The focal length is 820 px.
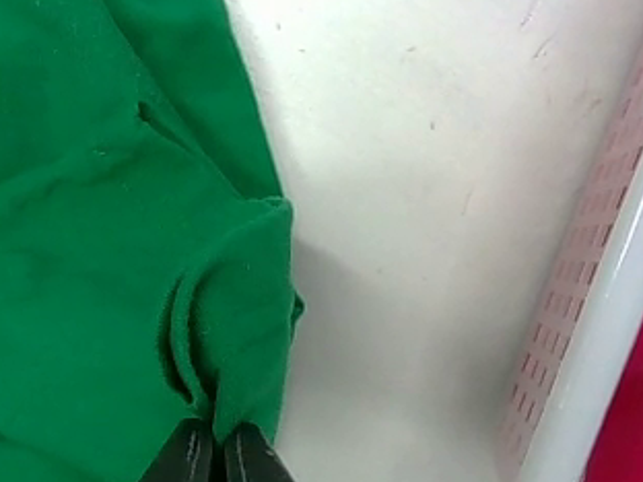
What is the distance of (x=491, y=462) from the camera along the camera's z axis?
0.291 meters

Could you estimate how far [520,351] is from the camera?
28.9cm

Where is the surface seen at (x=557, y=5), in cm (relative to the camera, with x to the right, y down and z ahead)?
(7.6, -7.6, 28.3)

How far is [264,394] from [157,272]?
0.362 ft

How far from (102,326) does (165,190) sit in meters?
0.045

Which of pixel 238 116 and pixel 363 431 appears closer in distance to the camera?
pixel 238 116

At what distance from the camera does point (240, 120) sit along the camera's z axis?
0.819 ft

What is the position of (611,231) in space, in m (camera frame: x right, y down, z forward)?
(0.062, -0.002, 0.186)

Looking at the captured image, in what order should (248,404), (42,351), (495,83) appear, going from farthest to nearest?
1. (495,83)
2. (42,351)
3. (248,404)

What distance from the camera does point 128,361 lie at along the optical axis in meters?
0.237

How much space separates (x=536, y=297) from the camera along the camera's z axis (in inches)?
11.44

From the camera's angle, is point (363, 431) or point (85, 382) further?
point (363, 431)

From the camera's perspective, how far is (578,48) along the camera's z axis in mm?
286

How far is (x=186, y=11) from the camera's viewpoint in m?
0.243

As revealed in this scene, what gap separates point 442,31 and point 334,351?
11.0 centimetres

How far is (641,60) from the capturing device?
10.74 inches

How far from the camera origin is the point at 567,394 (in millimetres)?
182

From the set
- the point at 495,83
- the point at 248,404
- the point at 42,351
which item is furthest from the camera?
the point at 495,83

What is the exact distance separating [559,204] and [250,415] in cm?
18.1

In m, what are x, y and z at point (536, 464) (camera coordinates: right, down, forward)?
(0.047, 0.050, 0.183)

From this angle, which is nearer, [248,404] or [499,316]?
[248,404]

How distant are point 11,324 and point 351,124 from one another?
0.412 feet
